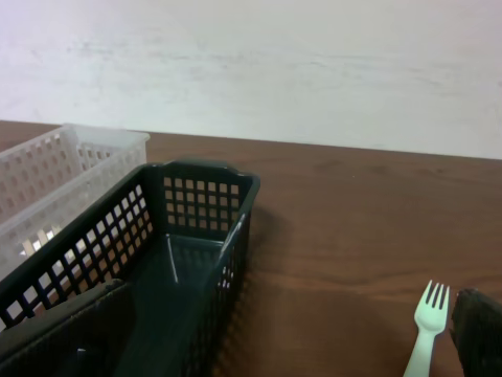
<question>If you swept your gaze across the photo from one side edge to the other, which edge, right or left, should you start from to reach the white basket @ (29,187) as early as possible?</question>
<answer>left</answer>
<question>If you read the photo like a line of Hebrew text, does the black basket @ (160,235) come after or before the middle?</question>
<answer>after</answer>
